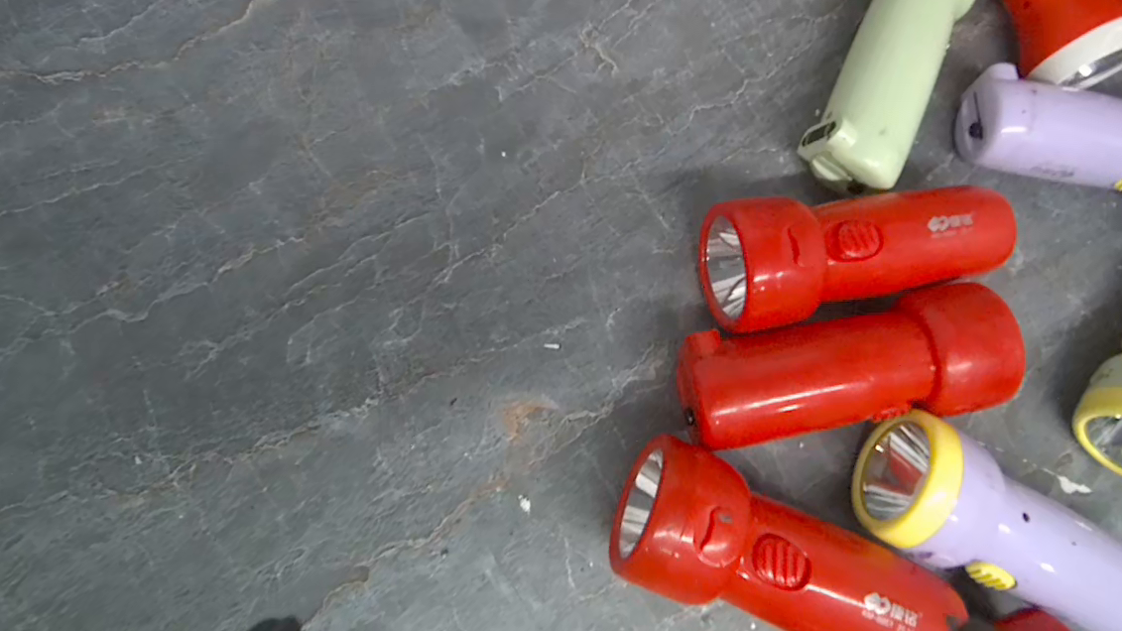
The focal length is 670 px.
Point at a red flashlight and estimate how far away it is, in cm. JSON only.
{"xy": [784, 253], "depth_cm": 22.5}
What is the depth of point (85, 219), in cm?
22.3
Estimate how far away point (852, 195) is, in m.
0.273
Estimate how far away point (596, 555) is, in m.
0.237
